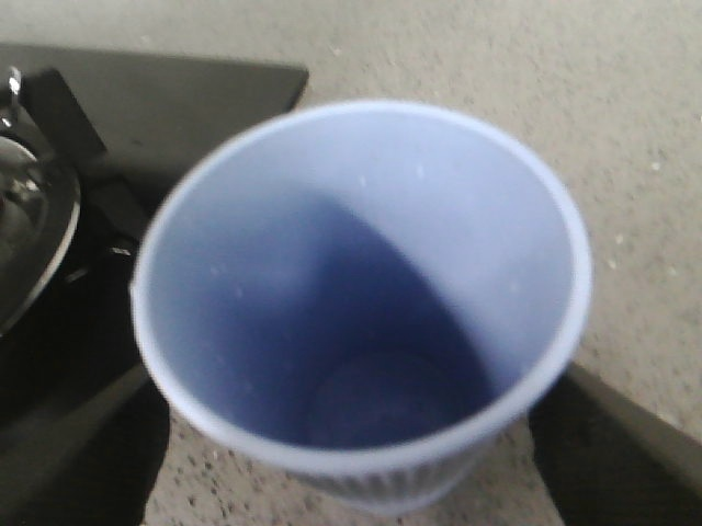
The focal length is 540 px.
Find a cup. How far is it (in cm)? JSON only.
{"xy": [362, 284], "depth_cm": 16.4}
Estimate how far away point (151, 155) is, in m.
0.275
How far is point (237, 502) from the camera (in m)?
0.175
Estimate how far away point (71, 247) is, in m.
0.242
